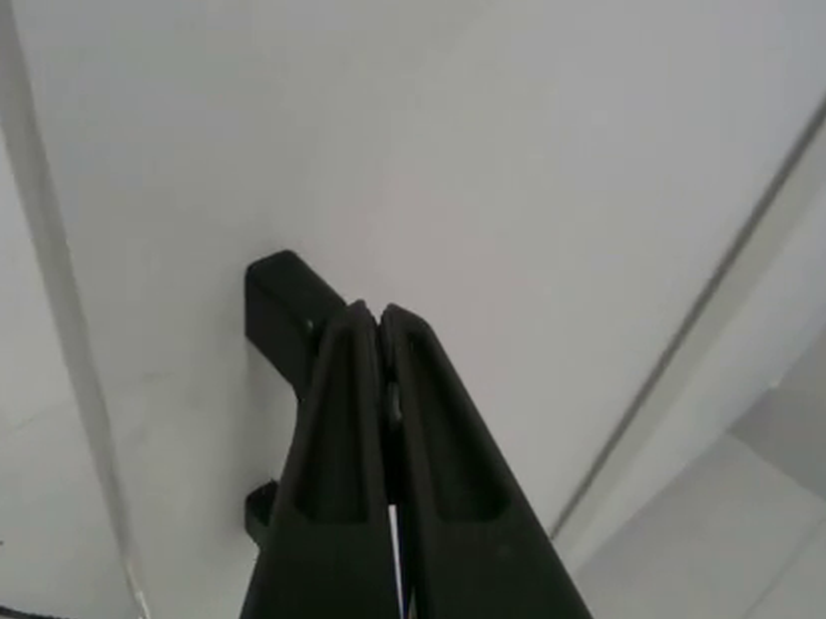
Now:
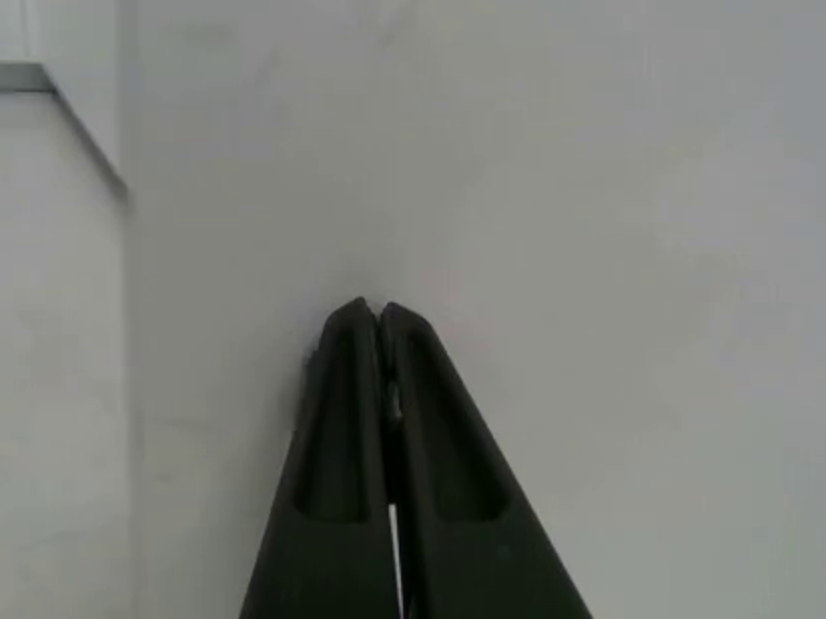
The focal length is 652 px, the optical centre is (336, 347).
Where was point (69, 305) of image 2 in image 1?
out of view
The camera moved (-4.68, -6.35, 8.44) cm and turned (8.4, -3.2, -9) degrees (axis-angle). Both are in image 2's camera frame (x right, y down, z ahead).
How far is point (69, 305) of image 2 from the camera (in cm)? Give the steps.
Match in image 1: out of view, so can't triangulate
Depth ≈ 108.8 cm
